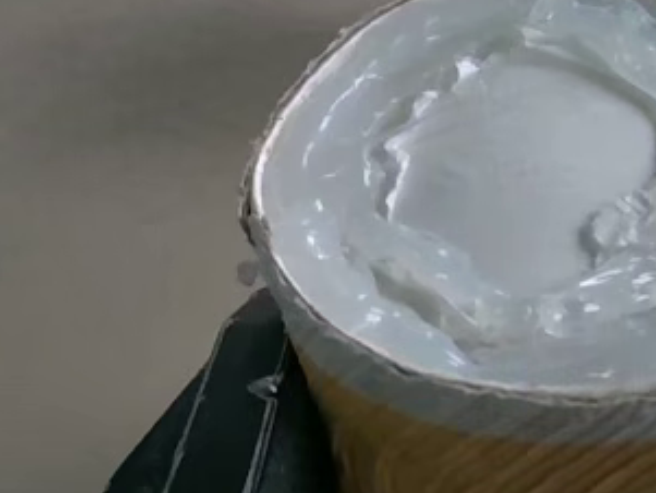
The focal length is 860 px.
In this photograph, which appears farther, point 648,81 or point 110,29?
point 110,29

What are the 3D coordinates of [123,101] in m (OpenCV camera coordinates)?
(-0.056, -0.040, 0.244)

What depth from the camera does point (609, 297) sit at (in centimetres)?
6.5

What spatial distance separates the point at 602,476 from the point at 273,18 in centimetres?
21.5

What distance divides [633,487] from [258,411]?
1.18 inches

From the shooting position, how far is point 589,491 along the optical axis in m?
0.07

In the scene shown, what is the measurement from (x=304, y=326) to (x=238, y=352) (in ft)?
0.04

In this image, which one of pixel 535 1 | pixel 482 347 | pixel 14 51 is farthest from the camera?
pixel 14 51

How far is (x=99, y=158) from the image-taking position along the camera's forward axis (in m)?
0.23

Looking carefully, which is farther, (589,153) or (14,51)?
(14,51)

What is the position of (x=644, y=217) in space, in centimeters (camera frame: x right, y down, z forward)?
(2.7, -0.2, 7.0)

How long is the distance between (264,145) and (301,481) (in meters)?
0.03

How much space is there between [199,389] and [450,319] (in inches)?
0.89

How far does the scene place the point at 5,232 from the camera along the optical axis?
0.719 ft

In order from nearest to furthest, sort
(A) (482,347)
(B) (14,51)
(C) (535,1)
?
(A) (482,347), (C) (535,1), (B) (14,51)

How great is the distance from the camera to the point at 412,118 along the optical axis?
80 mm

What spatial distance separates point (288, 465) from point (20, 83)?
21.2 centimetres

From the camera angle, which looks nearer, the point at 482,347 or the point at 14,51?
the point at 482,347

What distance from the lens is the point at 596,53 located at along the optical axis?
8.1 cm

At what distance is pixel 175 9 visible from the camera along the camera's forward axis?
10.49 inches

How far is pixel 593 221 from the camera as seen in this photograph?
70 millimetres

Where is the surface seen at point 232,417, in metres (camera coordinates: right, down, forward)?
(-0.007, 0.013, 0.070)

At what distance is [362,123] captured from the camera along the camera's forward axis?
0.263ft
